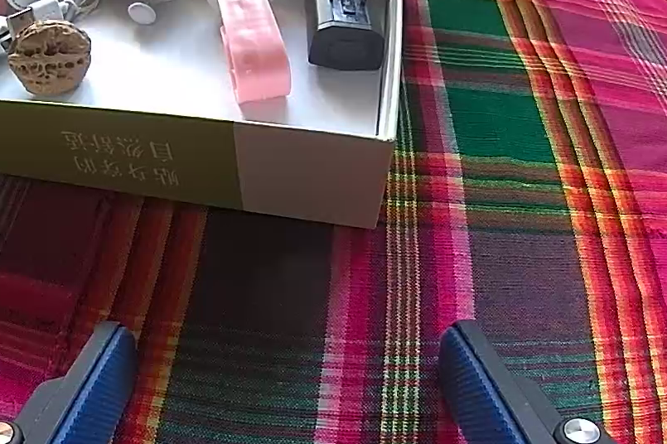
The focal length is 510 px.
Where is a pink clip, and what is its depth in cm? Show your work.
Pixel: (251, 38)
Edge pixels: (224, 48), (281, 36)
Span in the image = √((281 − 224)² + (48 − 36)²) = 58 px
Real span ≈ 1.9 cm
Depth = focal length × real span / span in the image = 510 × 1.9 / 58 = 16.7 cm
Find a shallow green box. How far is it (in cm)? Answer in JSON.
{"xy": [255, 165], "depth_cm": 12.7}
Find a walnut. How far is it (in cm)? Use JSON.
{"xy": [48, 53], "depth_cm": 16.5}
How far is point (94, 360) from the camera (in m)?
0.093
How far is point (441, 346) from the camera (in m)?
0.115
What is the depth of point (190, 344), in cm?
12.4
